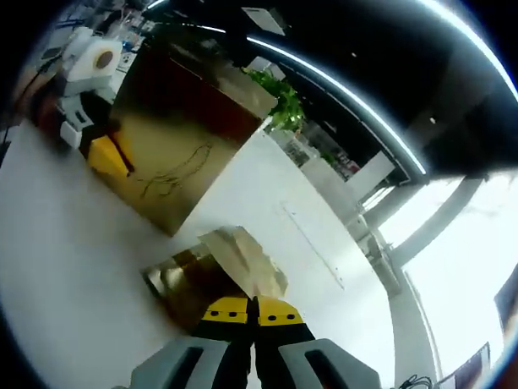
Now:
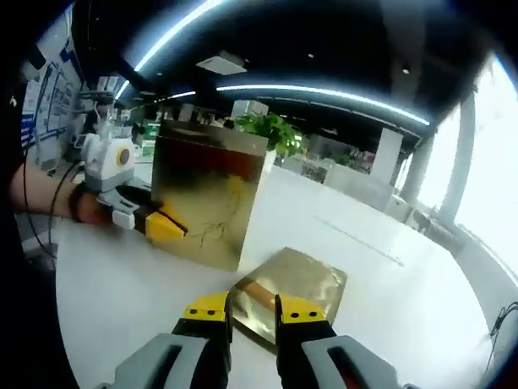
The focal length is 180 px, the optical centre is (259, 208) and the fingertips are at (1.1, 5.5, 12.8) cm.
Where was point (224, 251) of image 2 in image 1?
[167, 211]
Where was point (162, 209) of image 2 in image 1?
[116, 134]
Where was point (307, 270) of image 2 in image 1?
[257, 261]
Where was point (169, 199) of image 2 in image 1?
[127, 125]
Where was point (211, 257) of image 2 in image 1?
[152, 211]
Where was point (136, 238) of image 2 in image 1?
[80, 162]
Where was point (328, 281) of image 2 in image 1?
[272, 278]
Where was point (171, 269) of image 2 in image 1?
[105, 210]
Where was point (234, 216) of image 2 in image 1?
[194, 175]
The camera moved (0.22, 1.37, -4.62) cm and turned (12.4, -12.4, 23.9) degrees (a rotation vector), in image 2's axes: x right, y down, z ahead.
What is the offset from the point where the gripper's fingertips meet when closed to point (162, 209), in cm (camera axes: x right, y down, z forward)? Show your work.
In image 1: (116, 134)
Lens distortion: too large to triangulate
Depth by eye ≈ 19.5 cm
Right of the camera ≈ -11.7 cm
Down from the camera ≈ 0.1 cm
Offset = (right, down, depth) - fingertips = (-11.7, 0.1, 19.5) - (1.1, 5.5, 12.8) = (-12.8, -5.4, 6.7) cm
Between the fingers? no
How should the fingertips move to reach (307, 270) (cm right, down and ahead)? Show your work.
In image 1: (257, 261)
Lens distortion: small
With the camera's turn undone = (257, 261) rotated by (-12.4, 12.4, -23.9) degrees = (331, 296)
Parallax in y = 296 - 270 = 26 px
Pixels from centre = 296 - 208 = 88 px
Depth = (focal length · move down - pixels from centre · move ahead) / parallax = (180 · 1.37 - 88 · (-4.62)) / 26 = (246.6 - (-406.56)) / 26 = 653.16 / 26 = 25.1 cm
Right of the camera ≈ 7.1 cm
Down from the camera ≈ 9.2 cm
Offset = (right, down, depth) - fingertips = (7.1, 9.2, 25.1) - (1.1, 5.5, 12.8) = (6.0, 3.7, 12.3) cm
Between the fingers? no
